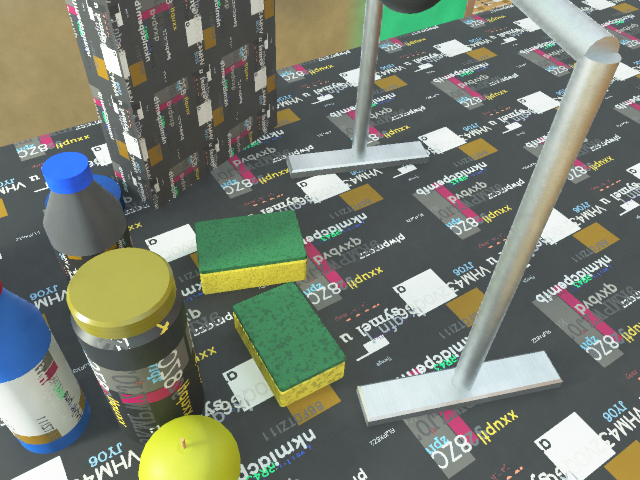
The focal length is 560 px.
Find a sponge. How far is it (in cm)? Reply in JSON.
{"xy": [288, 343], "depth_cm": 43.2}
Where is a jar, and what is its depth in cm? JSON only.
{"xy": [136, 339], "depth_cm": 31.2}
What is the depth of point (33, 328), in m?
0.330
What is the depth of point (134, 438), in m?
0.394
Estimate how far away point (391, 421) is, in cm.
42.0
